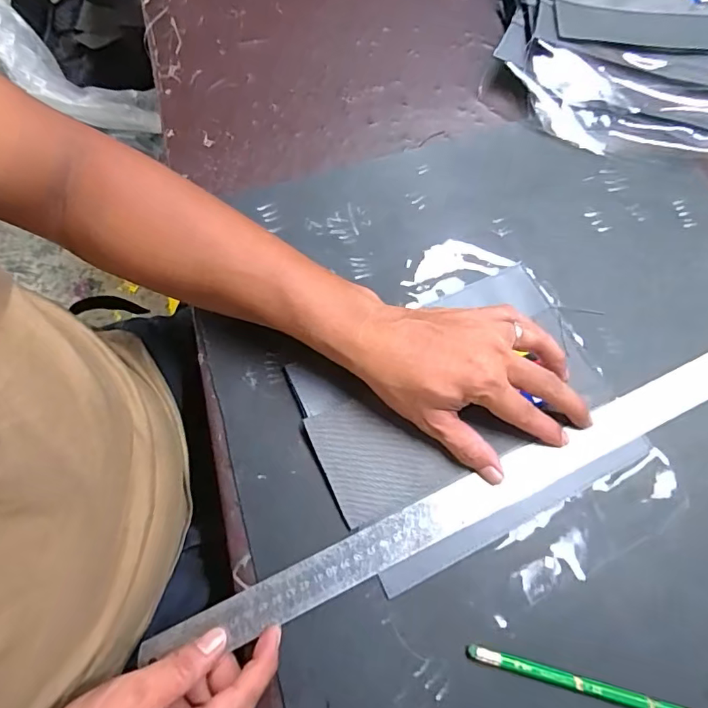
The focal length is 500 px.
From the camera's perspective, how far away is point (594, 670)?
1.090 feet

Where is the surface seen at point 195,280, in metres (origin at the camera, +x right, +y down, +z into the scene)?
(-0.113, -0.053, 0.350)

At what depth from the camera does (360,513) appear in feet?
1.18

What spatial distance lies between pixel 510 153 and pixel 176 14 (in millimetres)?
410

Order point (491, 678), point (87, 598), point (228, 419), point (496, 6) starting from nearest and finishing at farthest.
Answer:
point (87, 598), point (491, 678), point (228, 419), point (496, 6)

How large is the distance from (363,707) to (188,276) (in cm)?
29.7

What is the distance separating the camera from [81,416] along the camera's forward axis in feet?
0.98

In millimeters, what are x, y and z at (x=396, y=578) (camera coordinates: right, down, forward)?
(28, 147, 347)

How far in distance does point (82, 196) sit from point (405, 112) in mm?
318

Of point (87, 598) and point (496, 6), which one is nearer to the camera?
point (87, 598)

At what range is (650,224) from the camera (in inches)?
17.56

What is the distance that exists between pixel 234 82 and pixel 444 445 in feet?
1.40

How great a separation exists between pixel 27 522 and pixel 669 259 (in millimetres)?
497

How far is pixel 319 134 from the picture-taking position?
0.48 m

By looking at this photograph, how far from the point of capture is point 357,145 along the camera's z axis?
48.1cm

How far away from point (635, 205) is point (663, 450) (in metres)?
0.22

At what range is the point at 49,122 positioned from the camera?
0.31 metres

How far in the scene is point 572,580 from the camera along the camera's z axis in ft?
1.15

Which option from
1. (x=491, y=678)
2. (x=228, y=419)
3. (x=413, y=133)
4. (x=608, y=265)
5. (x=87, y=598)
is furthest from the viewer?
(x=413, y=133)

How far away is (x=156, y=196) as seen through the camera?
1.123ft

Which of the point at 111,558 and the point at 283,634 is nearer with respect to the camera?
the point at 111,558

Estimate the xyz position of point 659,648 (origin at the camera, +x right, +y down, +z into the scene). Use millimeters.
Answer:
(191, 182, 337)

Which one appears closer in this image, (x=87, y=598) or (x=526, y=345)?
(x=87, y=598)
